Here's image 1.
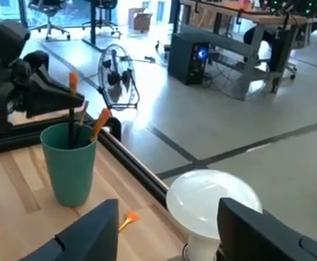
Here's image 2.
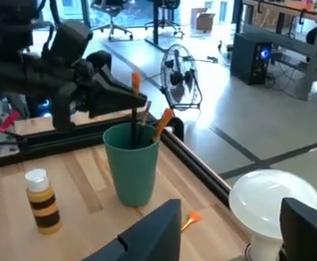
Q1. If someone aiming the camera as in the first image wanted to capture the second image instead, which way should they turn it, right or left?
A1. left

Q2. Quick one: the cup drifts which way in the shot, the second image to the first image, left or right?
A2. left

